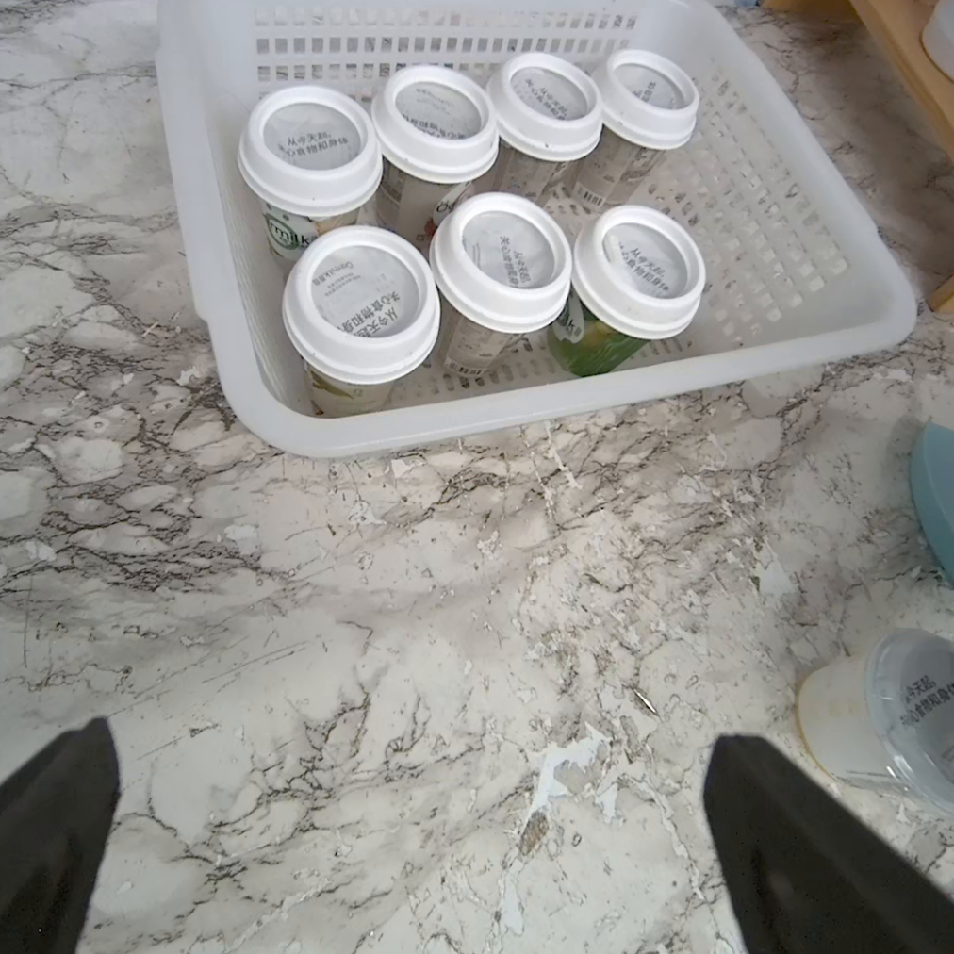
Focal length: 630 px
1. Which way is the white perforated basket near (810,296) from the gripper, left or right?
right
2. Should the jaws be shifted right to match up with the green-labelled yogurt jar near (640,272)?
yes
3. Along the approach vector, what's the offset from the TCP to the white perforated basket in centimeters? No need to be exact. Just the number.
27
